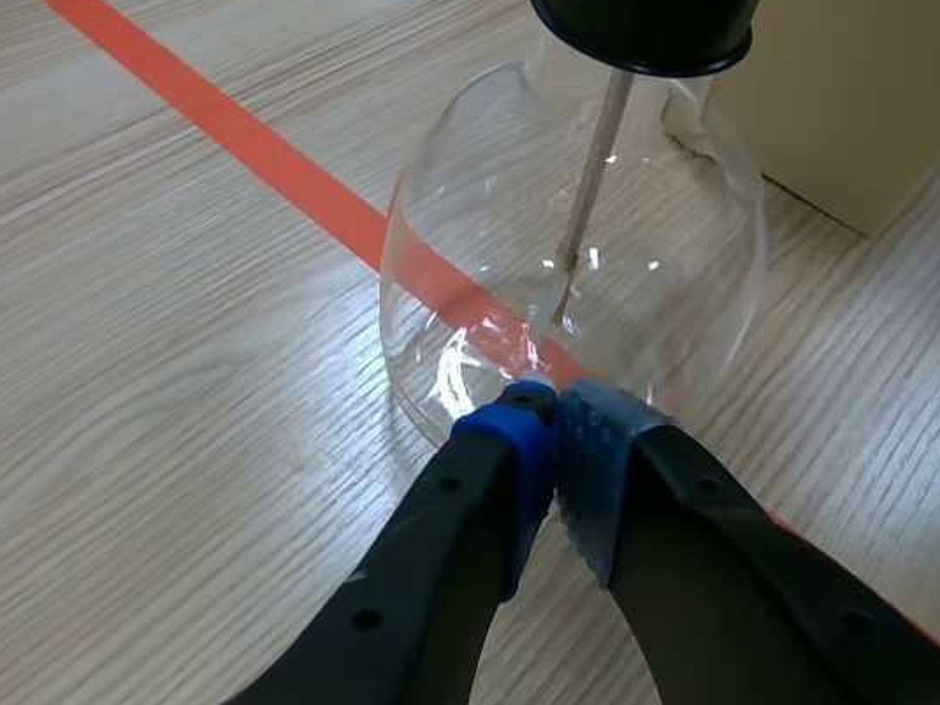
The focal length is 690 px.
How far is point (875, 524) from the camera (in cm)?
20.1
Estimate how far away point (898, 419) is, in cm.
22.4
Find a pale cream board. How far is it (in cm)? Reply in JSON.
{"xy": [882, 71], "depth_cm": 23.1}
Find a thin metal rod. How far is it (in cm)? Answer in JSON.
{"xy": [585, 176], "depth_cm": 12.6}
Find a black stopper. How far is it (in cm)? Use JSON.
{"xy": [645, 0], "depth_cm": 10.5}
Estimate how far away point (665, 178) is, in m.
0.131
